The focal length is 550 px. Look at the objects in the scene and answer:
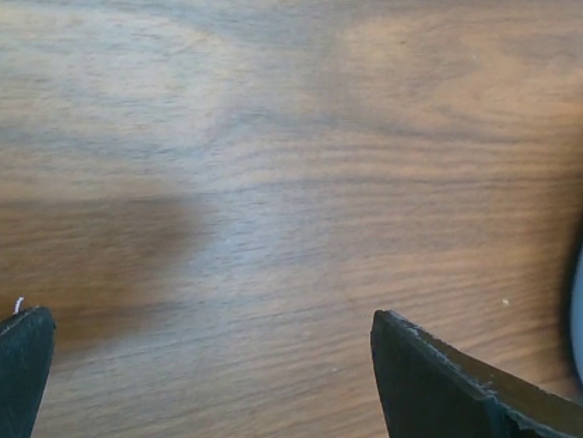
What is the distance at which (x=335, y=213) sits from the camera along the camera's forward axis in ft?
0.740

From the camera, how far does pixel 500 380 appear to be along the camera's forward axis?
3.84 inches

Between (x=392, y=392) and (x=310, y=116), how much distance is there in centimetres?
11.6

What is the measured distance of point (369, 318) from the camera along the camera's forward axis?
0.244 metres

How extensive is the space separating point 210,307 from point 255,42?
9.8 cm

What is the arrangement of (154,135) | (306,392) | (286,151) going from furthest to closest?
(306,392) → (286,151) → (154,135)

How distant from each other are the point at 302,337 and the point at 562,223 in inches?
6.32

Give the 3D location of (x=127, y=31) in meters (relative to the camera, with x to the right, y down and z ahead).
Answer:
(-0.053, -0.060, 0.174)

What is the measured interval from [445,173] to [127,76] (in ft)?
0.478

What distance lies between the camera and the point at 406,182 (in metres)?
0.241

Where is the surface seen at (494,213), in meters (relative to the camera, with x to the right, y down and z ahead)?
(0.097, -0.003, 0.272)

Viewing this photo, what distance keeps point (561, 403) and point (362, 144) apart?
0.150 m

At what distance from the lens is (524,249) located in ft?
0.941

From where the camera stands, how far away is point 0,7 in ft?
0.507

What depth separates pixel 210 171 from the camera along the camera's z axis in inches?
7.70

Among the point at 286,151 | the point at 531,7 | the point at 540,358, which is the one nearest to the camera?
the point at 286,151

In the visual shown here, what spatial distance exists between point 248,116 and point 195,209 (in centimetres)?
3.9

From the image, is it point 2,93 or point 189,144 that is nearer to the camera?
point 2,93

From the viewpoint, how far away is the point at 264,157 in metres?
0.205

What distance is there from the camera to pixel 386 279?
245 millimetres

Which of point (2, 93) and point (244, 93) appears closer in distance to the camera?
point (2, 93)

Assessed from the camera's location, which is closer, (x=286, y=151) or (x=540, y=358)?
(x=286, y=151)

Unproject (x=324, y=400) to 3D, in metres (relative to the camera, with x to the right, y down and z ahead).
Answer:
(0.014, 0.079, 0.239)
